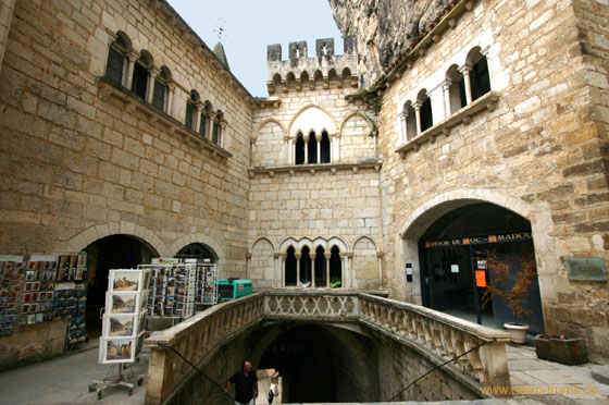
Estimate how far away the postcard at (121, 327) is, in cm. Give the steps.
Edge pixels: (107, 326), (135, 326)
Physical size ≈ 34.3 cm
Apparent size = 135 - 107 = 28 px
Focal length ≈ 290 px
Depth = focal length * physical size / apparent size = 290 * 34.3 / 28 = 355.2 cm
